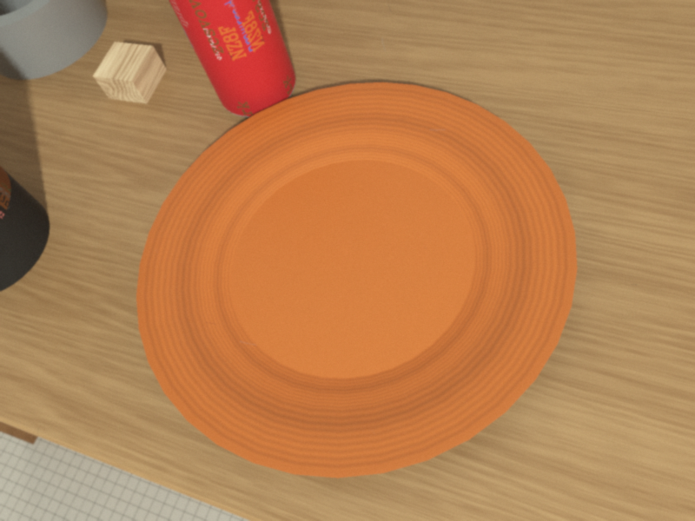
So how far away from us is the plate at (356, 280) in this picture? Use a full sentence. Answer: The depth of the plate at (356, 280) is 14 in.
So how far away from us is the block at (130, 72) in this picture? Use a full sentence. Answer: The depth of the block at (130, 72) is 17 in.
So how far away from us is point (26, 484) in this picture? Use a full sentence. Answer: The depth of point (26, 484) is 49 in.
